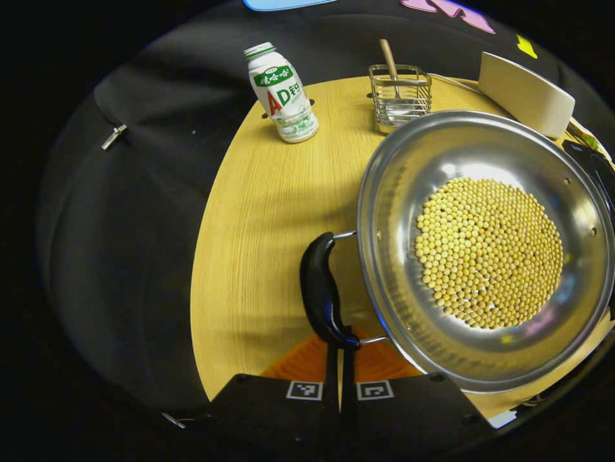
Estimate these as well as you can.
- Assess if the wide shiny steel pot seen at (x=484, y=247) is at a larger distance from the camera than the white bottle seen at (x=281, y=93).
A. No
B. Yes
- A
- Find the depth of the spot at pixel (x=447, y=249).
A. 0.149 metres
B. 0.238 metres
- A
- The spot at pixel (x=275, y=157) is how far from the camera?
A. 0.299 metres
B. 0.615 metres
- A
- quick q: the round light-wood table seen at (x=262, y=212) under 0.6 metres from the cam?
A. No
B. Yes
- B
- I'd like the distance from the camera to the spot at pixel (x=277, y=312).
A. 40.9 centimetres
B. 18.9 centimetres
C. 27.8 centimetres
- B
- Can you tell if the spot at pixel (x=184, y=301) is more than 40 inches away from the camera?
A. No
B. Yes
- A
